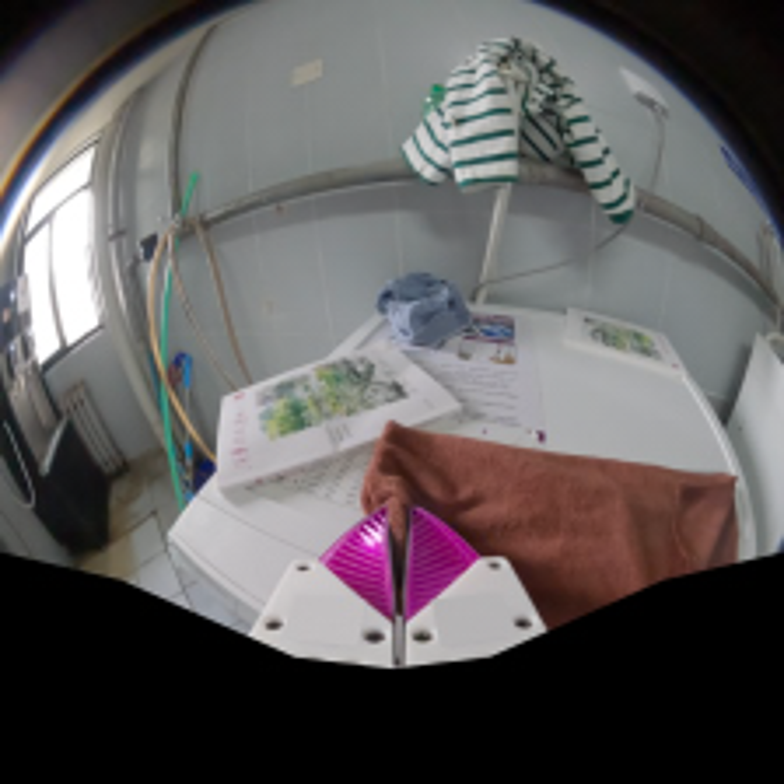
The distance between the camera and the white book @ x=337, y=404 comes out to 31.1 cm.
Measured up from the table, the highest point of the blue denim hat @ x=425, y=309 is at 5.5 cm.
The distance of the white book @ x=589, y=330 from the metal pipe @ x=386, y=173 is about 44.9 cm.
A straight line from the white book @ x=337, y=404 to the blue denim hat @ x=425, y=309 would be 22.2 cm long.
